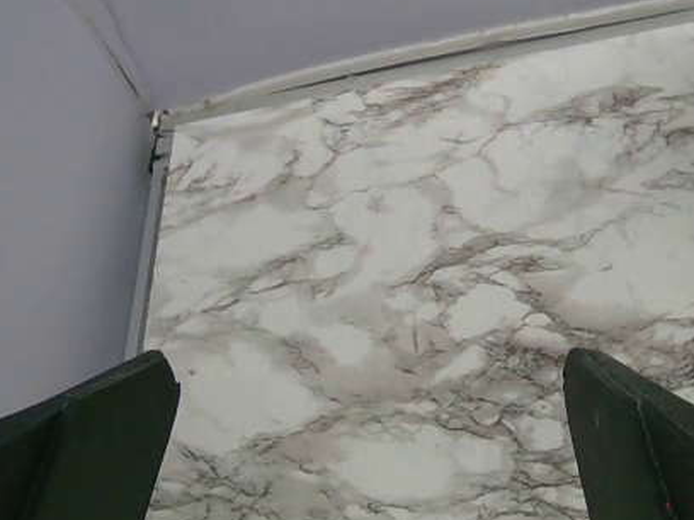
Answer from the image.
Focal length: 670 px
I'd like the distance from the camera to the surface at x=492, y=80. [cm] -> 58.5 cm
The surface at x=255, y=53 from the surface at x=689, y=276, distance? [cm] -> 43.8 cm
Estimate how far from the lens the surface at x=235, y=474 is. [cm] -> 45.4 cm
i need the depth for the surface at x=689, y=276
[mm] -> 440 mm
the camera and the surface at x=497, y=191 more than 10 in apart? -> yes
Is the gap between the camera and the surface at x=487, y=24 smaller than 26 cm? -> no
